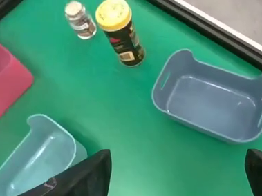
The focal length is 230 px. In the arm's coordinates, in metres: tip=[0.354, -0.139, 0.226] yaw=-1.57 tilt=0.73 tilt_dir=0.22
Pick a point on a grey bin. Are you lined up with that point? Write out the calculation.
Grey bin: pixel (215, 96)
Going straight down, the gripper lands at: (200, 189)
Error right in the picture ≈ 0.031 m
Error up in the picture ≈ 0.143 m
Picture right, in the arm's axes = (cos(yaw), sin(yaw)) = (cos(-1.57), sin(-1.57)) = (0.001, -1.000)
Picture up, in the arm's axes = (-sin(yaw), cos(yaw)) = (1.000, 0.001)
Move = error right * picture right + error up * picture up = 0.031 * (0.001, -1.000) + 0.143 * (1.000, 0.001) = (0.143, -0.031) m
New position = tip + move = (0.354, -0.139) + (0.143, -0.031) = (0.497, -0.170) m
Distance to move = sqrt(0.143^2 + (-0.031)^2) = 0.146 m
Lined up (within 0.02 m)? 0.146 >= 0.02, so no
